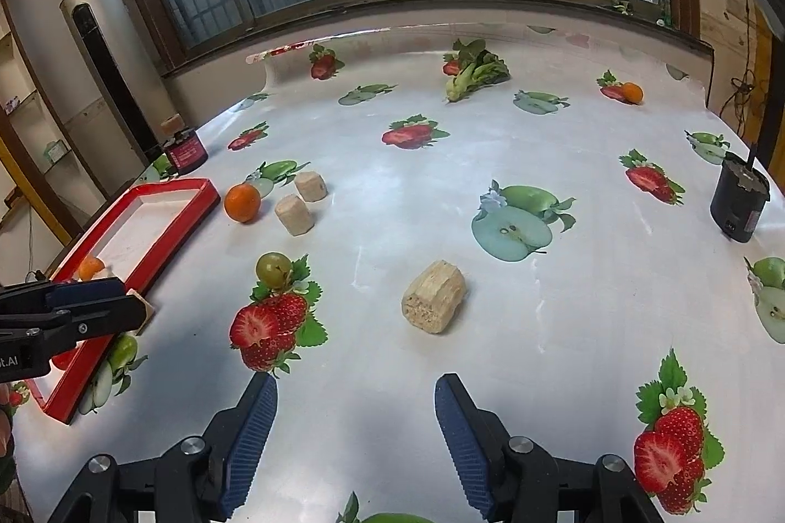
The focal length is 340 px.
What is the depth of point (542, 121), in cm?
31.3
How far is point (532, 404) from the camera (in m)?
0.150
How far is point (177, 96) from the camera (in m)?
1.737
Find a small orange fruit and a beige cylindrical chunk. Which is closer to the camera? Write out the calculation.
Small orange fruit: pixel (242, 200), depth ≈ 29.2 cm
Beige cylindrical chunk: pixel (428, 304), depth ≈ 17.8 cm
Comparison: 17.8 < 29.2
Closer to the camera: beige cylindrical chunk
